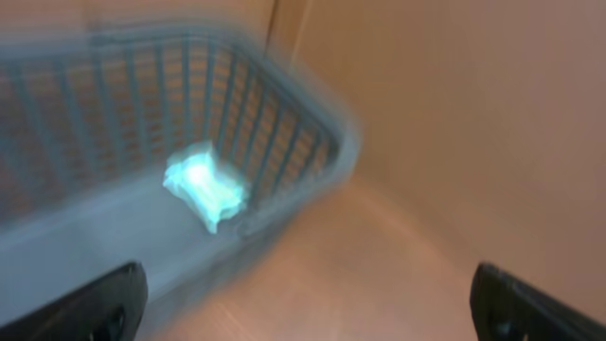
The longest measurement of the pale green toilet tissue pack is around 15.0cm.
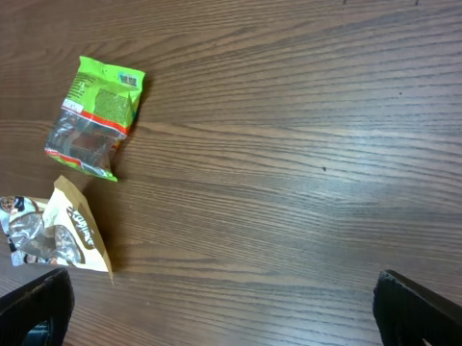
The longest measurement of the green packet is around 15.4cm.
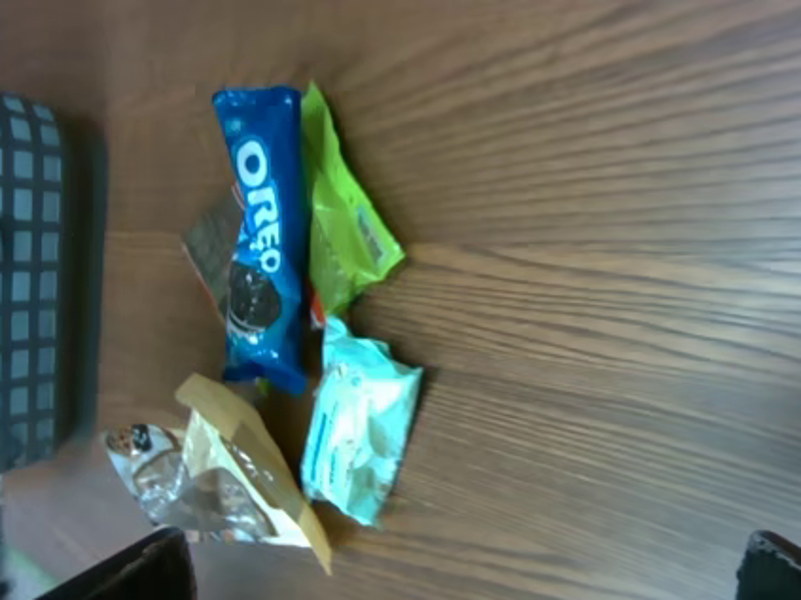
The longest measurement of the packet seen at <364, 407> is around 10.9cm.
